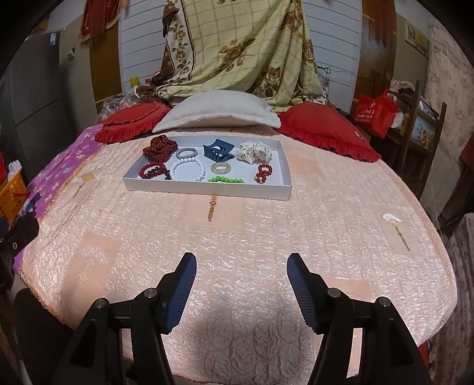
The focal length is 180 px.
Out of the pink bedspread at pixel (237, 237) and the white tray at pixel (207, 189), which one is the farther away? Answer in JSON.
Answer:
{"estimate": "white tray"}
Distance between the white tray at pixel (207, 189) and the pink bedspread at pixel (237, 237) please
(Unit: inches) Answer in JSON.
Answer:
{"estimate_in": 4.4}
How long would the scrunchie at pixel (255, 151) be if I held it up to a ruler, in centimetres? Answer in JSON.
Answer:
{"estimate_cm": 8.3}
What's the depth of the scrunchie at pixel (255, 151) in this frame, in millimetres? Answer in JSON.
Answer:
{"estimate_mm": 403}
